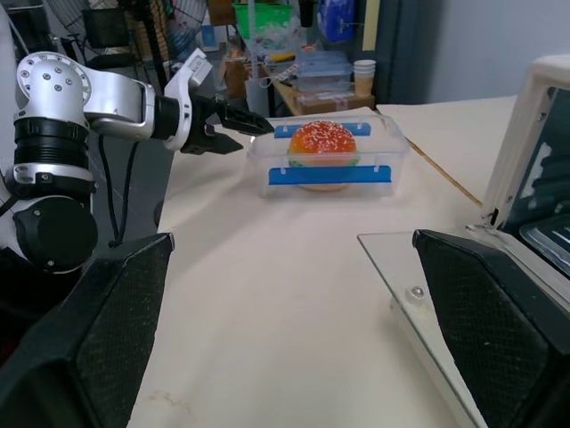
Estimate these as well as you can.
Q1. Does the spot at [188, 289] fall at a range of less than 200 mm from the camera?
A1. Nope

Q2. Please tell me the depth of the spot at [410, 196] as seen from the camera.
A2. 443 mm from the camera.

Q3. How far is the spot at [220, 293] located from the spot at [109, 320]?
A3. 269 mm or so.

Q4. How far away from the viewer does the spot at [32, 100] sit?
A4. Roughly 297 mm from the viewpoint.

Q5. Guess how far the spot at [220, 293] is from the lens.
A5. 326 mm from the camera.

Q6. From the camera, how far is the spot at [319, 164]?
A6. About 413 mm.

Q7. Can you tell me whether the spot at [109, 320] or the spot at [301, 297] is closer to the camera?
A7. Pretty sure it's the spot at [109, 320].

